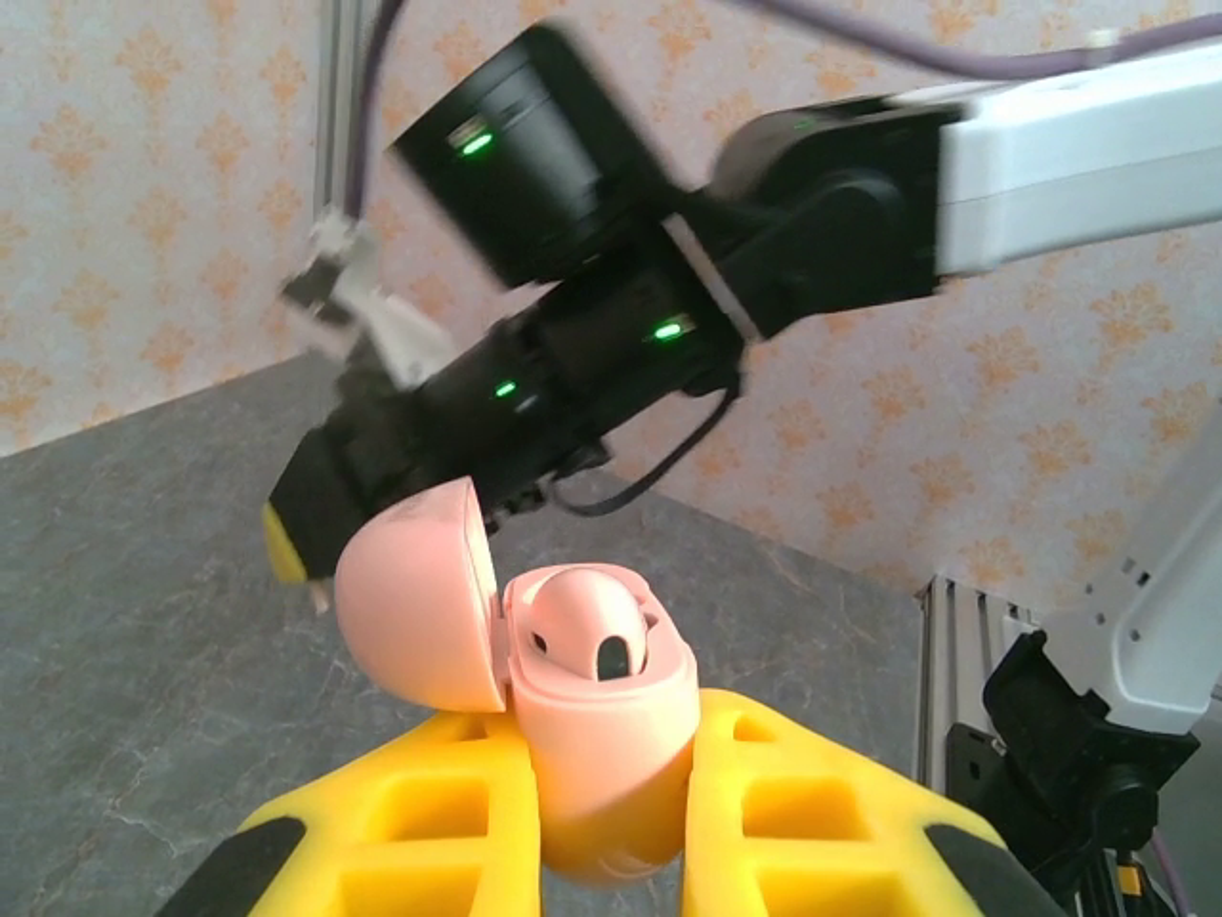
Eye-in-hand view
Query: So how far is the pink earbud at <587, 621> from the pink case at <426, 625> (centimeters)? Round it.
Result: Close to 2 cm.
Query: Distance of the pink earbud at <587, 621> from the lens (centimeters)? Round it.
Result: I'd estimate 8 cm.
